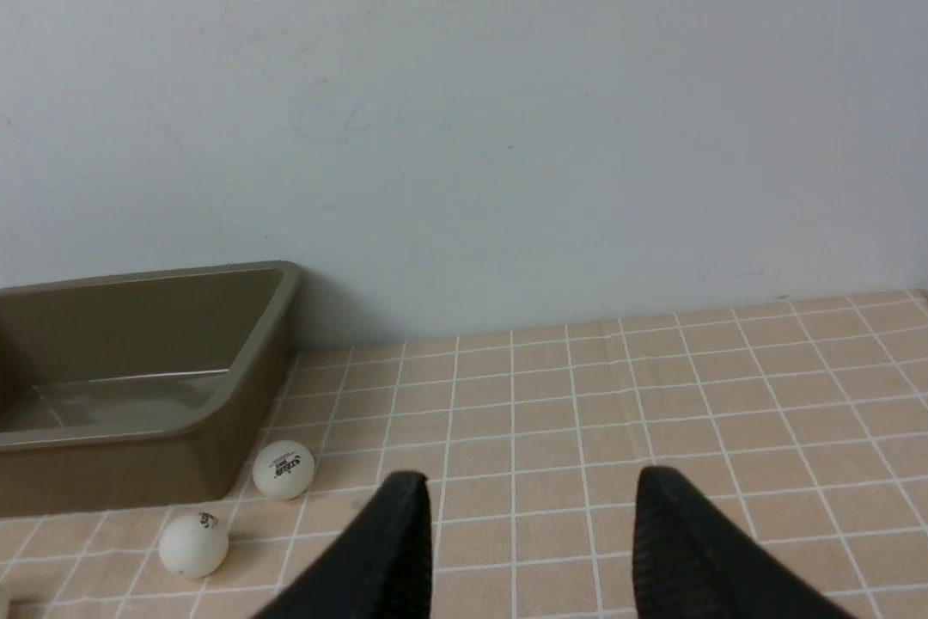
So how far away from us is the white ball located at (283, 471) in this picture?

Maybe 20.4 in.

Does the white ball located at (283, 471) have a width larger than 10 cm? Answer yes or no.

No

